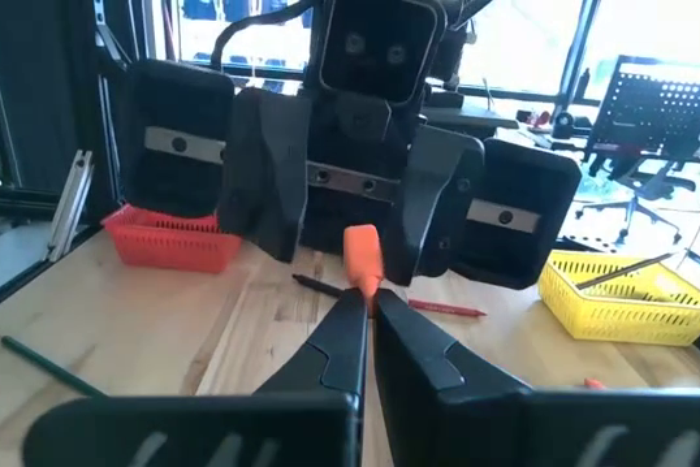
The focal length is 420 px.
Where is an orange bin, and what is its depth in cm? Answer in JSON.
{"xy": [160, 241], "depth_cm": 47.8}
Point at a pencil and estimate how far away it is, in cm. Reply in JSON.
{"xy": [13, 345], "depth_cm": 35.5}
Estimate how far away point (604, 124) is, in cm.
201.7
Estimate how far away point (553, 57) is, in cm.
325.7
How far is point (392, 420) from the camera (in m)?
0.08
